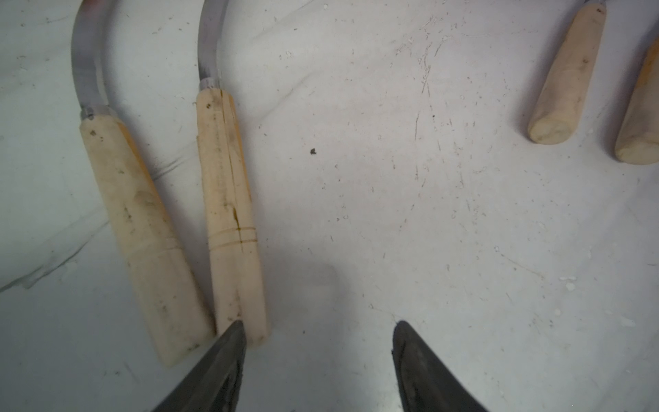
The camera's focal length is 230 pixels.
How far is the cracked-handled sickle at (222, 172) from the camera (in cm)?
11.2
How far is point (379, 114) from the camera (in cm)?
16.1
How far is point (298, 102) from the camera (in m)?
0.159
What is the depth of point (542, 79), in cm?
18.1
